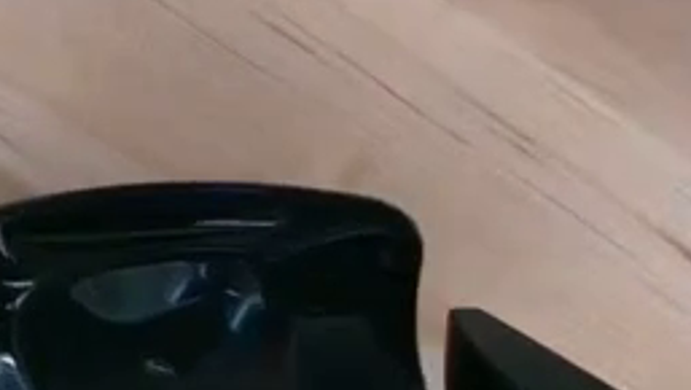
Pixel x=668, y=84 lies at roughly 12.0 cm from the camera.
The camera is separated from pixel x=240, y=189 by 12.4 cm.
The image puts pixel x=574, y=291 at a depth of 13.5 cm.
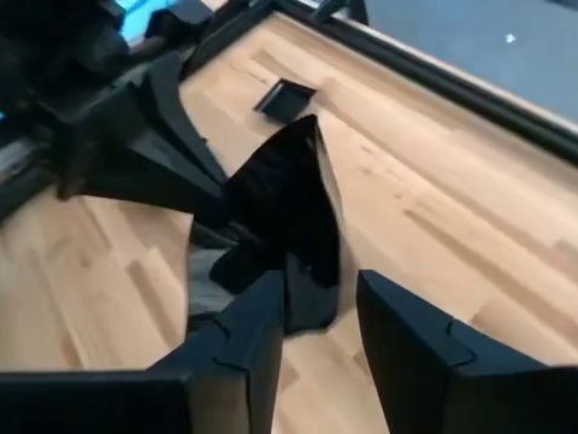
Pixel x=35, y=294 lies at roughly 47.6 cm from the camera.
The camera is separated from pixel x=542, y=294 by 32.1 cm.
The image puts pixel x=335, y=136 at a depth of 46.5 cm.
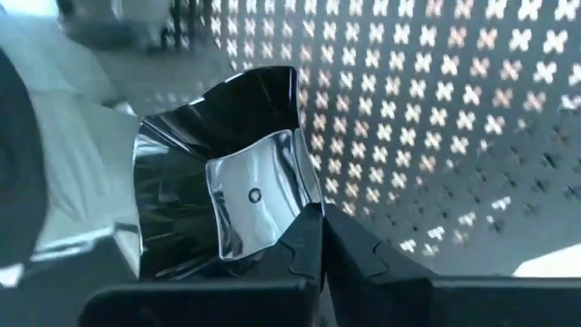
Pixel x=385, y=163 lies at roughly 14.7 cm from the camera.
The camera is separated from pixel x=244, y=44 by 16.1 cm.
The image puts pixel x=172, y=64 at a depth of 18.7 cm.
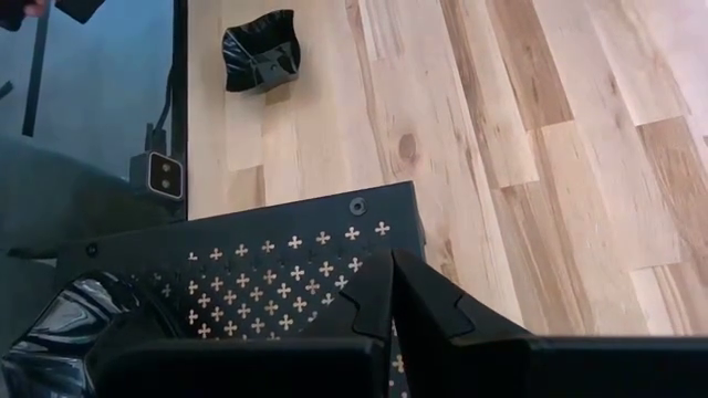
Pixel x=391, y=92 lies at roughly 37.5 cm from the camera.
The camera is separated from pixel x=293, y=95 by 40.2 cm.
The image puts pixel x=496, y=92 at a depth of 34.9 cm.
